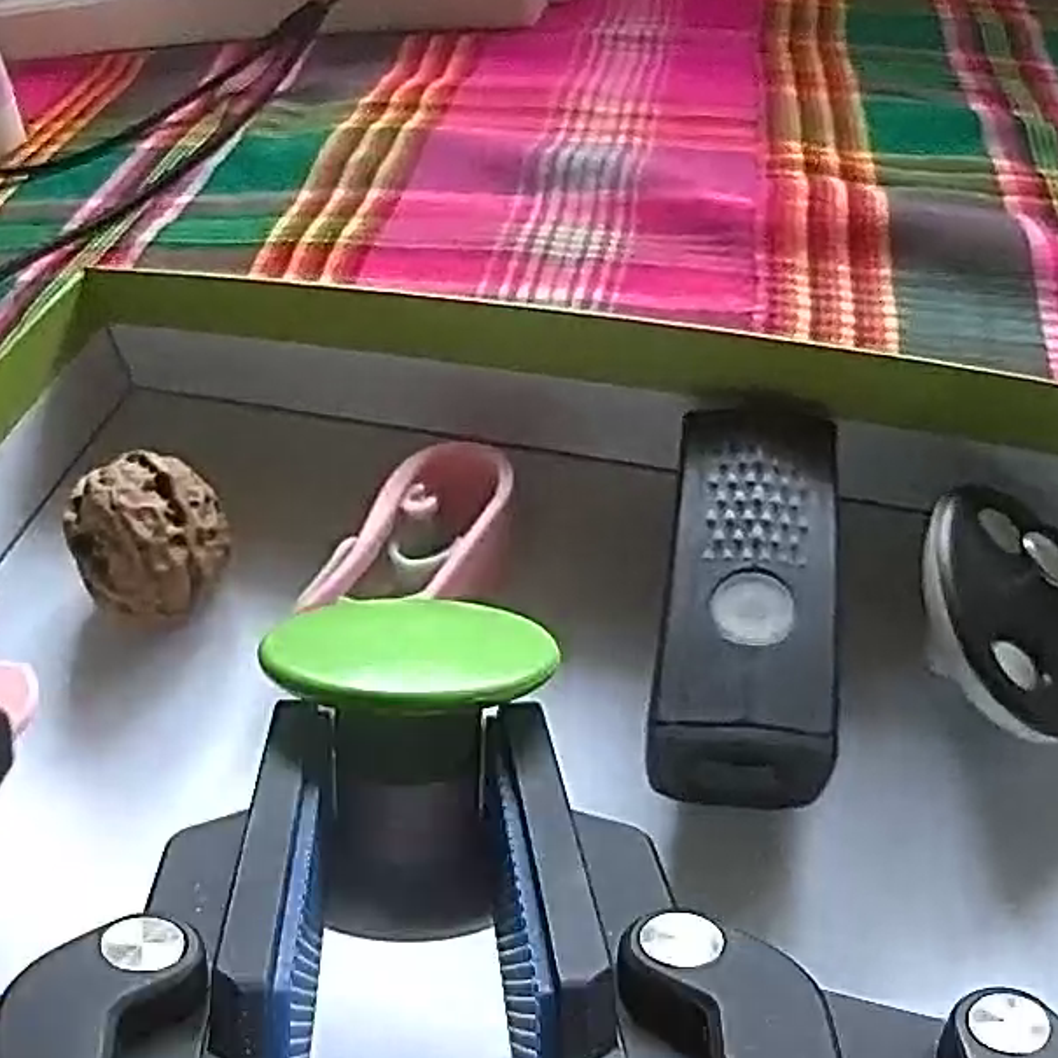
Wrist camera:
1. Suppose the walnut gets towed away from the black remote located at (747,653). Which side of the walnut is at the back, left or right?
right
2. Would choosing the green-capped knob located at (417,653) be an error if the request was for whichever of the green-capped knob and the walnut is further left in the image?
yes
3. Which way, right or left in the camera view, would the black remote need to slide to close the horizontal gap with the green-capped knob?
left
